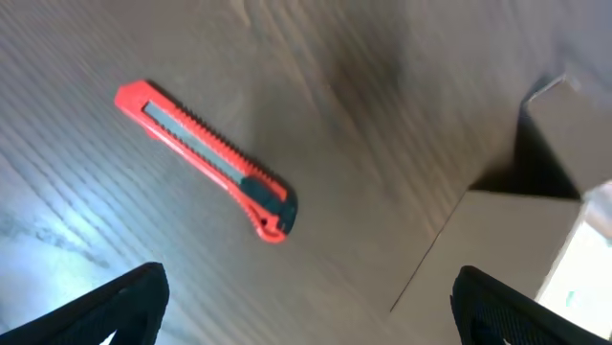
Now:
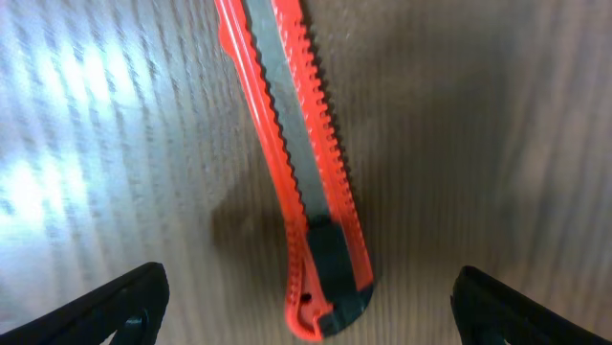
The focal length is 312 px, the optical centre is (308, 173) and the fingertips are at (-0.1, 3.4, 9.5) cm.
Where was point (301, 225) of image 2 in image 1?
[235, 188]
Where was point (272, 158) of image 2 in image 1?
[202, 167]
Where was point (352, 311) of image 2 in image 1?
[289, 213]
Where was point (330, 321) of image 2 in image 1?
[282, 224]
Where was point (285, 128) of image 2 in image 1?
[199, 152]
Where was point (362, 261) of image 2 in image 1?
[275, 186]
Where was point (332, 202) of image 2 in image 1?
[241, 169]
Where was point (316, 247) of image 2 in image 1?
[247, 192]
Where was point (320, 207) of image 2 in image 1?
[239, 175]
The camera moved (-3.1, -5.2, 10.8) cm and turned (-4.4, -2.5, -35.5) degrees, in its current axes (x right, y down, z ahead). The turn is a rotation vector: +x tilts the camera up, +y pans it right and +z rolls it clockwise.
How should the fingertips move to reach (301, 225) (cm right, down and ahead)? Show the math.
Match in image 1: (235, 188)
Lens distortion: small
Corrected for the turn = (235, 188) rotated by (4.4, 2.5, 35.5) degrees = (260, 125)
Parallax in y = 125 − 225 = -100 px
Pixels from centre = 125 − 173 = -48 px
Depth = (focal length × move down − pixels from centre × move ahead) ÷ parallax = (312 × (-5.2) − (-48) × 10.8) ÷ (-100) = (-1622.4 − (-518.4)) ÷ (-100) = -1104 ÷ (-100) = 11.0 cm
Right of the camera = (x − centre x) × depth ÷ focal length = (301 − 308) × 11.0 ÷ 312 = -0.2 cm
Down from the camera = (y − centre y) × depth ÷ focal length = (225 − 173) × 11.0 ÷ 312 = 1.8 cm
From the fingertips = (right, down, depth) − fingertips = (-0.2, 1.8, 11.0) − (-0.1, 3.4, 9.5) = (-0.1, -1.6, 1.5) cm
Would closing now pinch that exact spot? no
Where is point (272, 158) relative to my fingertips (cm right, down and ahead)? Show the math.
Match in image 1: (202, 167)
Lens distortion: small
Corrected for the turn = (202, 167) rotated by (4.4, 2.5, 35.5) degrees = (245, 88)
Parallax in y = 88 − 158 = -70 px
Pixels from centre = 88 − 173 = -85 px
Depth = (focal length × move down − pixels from centre × move ahead) ÷ parallax = (312 × (-5.2) − (-85) × 10.8) ÷ (-70) = (-1622.4 − (-918)) ÷ (-70) = -704.4 ÷ (-70) = 10.1 cm
Right of the camera = (x − centre x) × depth ÷ focal length = (272 − 308) × 10.1 ÷ 312 = -1.2 cm
Down from the camera = (y − centre y) × depth ÷ focal length = (158 − 173) × 10.1 ÷ 312 = -0.5 cm
From the fingertips = (right, down, depth) − fingertips = (-1.2, -0.5, 10.1) − (-0.1, 3.4, 9.5) = (-1.1, -3.9, 0.6) cm
Would closing now pinch that exact spot? no
